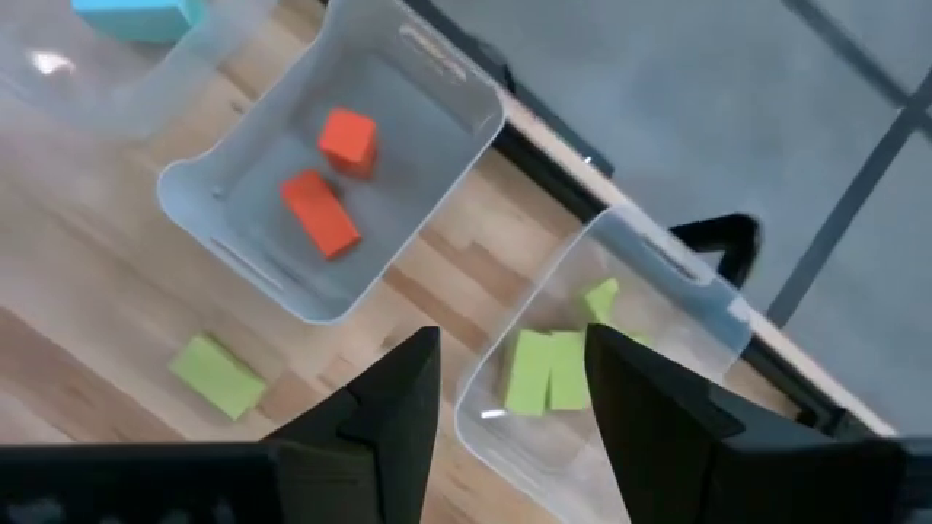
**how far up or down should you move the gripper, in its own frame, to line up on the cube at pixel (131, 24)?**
9.9 cm up.

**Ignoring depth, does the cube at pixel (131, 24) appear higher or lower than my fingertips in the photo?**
Higher.

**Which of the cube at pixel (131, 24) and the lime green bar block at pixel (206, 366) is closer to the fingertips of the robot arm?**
The lime green bar block.

